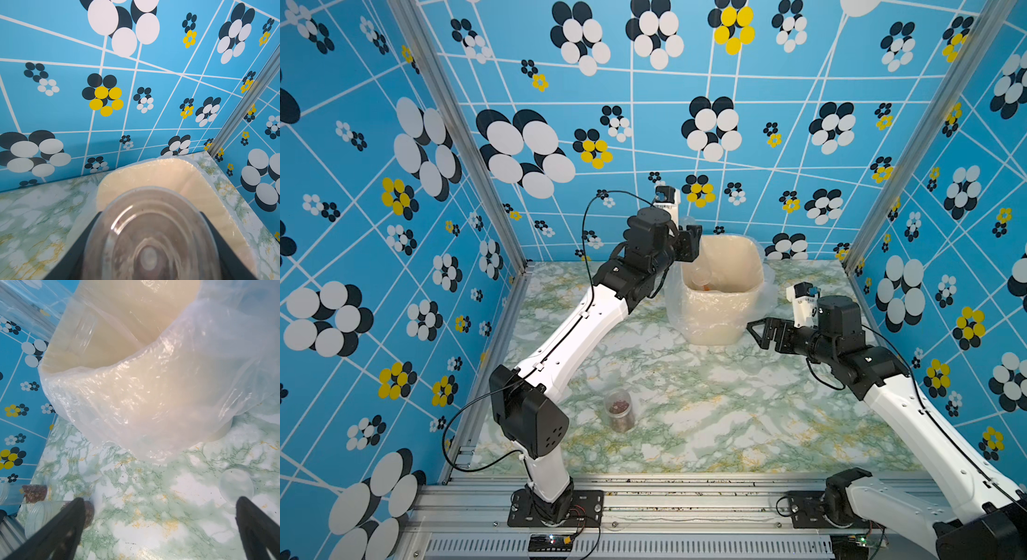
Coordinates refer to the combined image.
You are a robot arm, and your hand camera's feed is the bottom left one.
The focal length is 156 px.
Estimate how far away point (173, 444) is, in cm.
13.8
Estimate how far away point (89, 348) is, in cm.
23.4
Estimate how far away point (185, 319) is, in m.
0.09
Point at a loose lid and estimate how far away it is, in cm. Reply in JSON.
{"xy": [236, 485], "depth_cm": 27.5}
